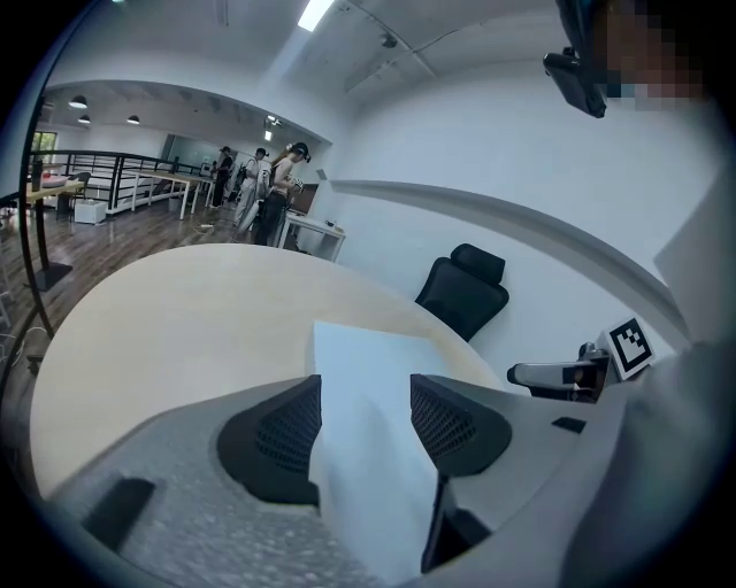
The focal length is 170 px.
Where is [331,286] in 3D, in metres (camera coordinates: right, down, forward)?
(-0.114, -0.016, 0.548)

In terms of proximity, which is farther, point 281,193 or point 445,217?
point 281,193

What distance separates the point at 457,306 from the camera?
982 millimetres

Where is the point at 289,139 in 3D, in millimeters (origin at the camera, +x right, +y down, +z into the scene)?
(-2197, -4296, 3705)

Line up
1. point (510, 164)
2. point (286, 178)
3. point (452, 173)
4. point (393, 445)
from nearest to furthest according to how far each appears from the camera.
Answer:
point (393, 445) < point (510, 164) < point (452, 173) < point (286, 178)

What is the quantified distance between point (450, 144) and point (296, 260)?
4.839 feet

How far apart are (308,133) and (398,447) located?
3.741 metres

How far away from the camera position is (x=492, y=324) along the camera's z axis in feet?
2.988

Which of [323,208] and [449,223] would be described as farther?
[323,208]

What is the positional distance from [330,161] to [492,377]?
3.444 meters

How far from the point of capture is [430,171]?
1.188 metres

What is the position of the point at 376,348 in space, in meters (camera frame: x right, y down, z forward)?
(0.014, 0.086, 0.254)

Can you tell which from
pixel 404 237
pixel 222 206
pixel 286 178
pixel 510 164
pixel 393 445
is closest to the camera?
pixel 393 445

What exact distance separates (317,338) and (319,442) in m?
0.129

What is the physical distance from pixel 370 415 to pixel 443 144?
5.764ft

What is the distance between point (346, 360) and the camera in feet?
0.681

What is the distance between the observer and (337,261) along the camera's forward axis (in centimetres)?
237.2

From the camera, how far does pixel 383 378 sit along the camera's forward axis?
204mm

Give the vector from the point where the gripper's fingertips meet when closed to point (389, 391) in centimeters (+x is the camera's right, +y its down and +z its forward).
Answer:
(1.8, 6.4, 7.8)

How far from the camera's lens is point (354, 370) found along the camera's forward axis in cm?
19.8

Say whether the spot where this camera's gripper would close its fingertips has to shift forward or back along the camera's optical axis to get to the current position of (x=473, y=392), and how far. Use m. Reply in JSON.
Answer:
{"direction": "back", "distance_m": 0.045}

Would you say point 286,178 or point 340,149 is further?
point 340,149

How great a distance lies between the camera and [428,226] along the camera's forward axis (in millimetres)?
1338

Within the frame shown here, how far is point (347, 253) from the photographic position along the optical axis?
2193 mm

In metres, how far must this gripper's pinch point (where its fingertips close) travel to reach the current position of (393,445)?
0.089

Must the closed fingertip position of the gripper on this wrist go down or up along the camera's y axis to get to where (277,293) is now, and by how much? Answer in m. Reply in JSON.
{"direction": "up", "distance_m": 0.049}

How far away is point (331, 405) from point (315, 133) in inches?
138.70
